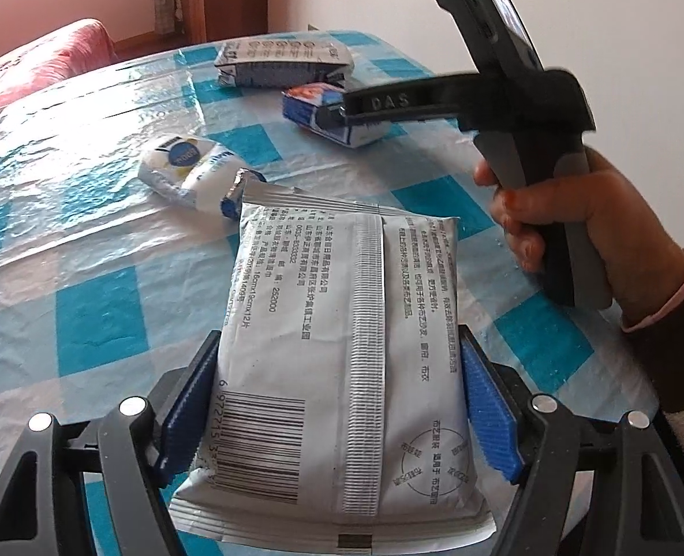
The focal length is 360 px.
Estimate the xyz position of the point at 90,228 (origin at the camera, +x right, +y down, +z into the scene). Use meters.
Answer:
(-0.166, -0.028, 0.189)

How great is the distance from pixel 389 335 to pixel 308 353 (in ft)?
0.088

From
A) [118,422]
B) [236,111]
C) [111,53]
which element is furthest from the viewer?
[111,53]

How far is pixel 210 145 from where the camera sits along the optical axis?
22.5 centimetres

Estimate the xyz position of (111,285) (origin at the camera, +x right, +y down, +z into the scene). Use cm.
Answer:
(-13.0, 0.7, 17.0)

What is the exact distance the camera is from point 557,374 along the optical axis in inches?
6.72

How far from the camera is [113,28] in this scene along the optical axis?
1.625 meters

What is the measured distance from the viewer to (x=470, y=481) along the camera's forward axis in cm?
8.9

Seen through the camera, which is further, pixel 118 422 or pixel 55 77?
pixel 55 77

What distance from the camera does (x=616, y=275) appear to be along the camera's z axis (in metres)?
0.152

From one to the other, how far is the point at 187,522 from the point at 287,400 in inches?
2.01

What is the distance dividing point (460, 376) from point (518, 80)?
130 mm

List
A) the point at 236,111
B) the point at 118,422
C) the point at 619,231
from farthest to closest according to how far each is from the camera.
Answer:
1. the point at 236,111
2. the point at 619,231
3. the point at 118,422

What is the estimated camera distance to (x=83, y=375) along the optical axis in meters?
0.139

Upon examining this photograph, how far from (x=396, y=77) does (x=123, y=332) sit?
372mm

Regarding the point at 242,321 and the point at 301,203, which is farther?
the point at 301,203

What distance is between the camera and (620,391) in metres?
0.165

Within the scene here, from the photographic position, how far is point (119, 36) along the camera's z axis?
1699 mm

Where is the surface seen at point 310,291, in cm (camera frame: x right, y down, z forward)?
(-1.1, 0.5, 12.3)

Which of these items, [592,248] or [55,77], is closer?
[592,248]

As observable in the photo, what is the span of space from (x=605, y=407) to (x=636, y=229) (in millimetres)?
106

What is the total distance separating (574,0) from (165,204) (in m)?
0.607

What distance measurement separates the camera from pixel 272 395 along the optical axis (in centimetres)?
10.1
